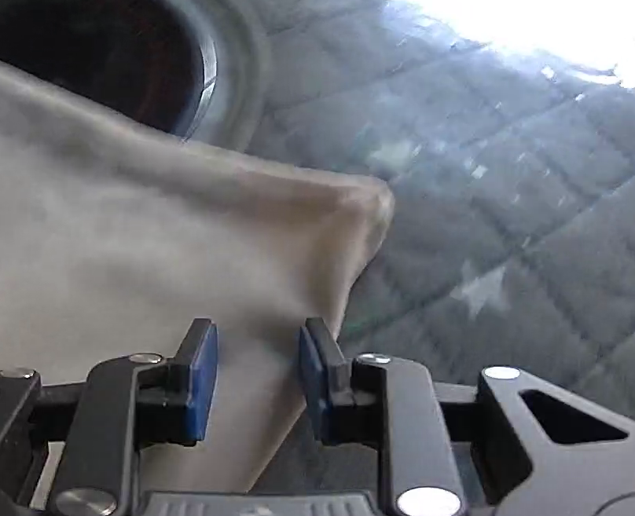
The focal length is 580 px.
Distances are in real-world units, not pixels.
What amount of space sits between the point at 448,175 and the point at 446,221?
2.6cm

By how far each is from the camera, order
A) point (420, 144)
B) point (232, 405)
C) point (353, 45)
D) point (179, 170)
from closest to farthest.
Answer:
point (232, 405) < point (179, 170) < point (420, 144) < point (353, 45)

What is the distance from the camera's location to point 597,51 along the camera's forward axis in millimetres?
332

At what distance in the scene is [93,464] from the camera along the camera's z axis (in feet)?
0.212

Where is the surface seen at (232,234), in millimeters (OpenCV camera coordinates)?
(-30, -8, 204)

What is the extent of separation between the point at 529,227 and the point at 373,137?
3.07 inches

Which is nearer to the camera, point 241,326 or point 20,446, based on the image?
point 20,446

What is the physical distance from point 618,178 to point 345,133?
0.138 metres

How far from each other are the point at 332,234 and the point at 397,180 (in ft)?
0.159

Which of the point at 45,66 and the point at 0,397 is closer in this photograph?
the point at 0,397

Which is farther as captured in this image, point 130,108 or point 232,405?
point 130,108

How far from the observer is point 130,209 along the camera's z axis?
20.8 centimetres

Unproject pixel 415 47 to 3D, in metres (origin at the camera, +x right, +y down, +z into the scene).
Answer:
(0.055, -0.113, 0.301)

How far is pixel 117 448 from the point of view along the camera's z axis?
0.226 ft

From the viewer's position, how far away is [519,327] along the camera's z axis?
0.203m

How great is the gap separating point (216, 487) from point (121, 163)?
0.136 m

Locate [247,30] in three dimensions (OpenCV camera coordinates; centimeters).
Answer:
(-3.6, -12.1, 29.3)

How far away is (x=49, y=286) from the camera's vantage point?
18.2 centimetres

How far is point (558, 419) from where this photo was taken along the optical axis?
7.9cm

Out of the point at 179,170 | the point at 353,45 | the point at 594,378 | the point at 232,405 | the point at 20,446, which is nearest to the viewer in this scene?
the point at 20,446

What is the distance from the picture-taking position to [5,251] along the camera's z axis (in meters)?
0.188

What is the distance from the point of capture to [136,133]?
0.766ft

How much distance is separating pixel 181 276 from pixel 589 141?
0.698ft
